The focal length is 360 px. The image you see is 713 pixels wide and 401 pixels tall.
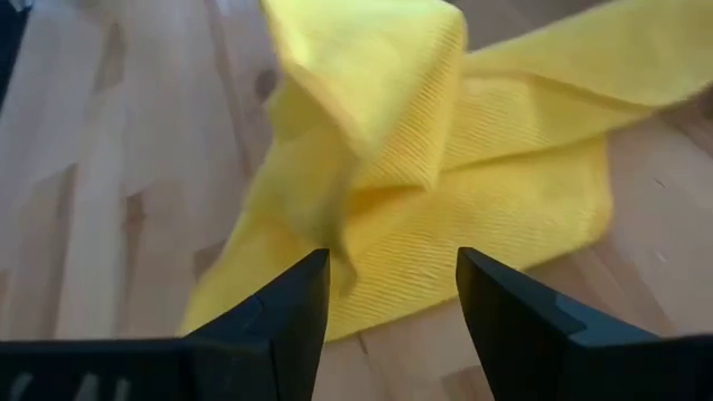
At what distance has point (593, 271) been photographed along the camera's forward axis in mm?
140

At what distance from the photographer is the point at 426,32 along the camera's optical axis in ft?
0.466

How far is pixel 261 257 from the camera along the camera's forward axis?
176 mm

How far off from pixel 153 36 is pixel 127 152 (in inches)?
5.07

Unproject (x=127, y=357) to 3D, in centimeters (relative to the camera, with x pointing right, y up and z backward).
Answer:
(-2.3, -1.5, -3.5)

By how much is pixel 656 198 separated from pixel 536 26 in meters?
0.115

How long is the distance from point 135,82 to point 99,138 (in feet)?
0.178

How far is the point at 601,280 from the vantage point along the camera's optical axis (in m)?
0.138

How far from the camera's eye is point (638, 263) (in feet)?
0.450

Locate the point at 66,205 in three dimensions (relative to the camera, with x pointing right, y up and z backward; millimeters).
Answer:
(-200, -2, -242)

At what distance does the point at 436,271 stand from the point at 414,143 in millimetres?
54

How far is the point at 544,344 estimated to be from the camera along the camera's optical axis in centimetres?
6.4

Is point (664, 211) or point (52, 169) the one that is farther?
point (52, 169)

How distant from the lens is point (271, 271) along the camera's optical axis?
17.2cm

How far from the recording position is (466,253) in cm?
10.0

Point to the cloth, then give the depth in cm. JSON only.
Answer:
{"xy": [447, 191], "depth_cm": 16.4}

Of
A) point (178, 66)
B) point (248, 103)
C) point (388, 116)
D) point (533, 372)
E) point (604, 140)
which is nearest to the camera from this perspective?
point (533, 372)

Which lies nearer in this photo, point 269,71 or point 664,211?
point 664,211
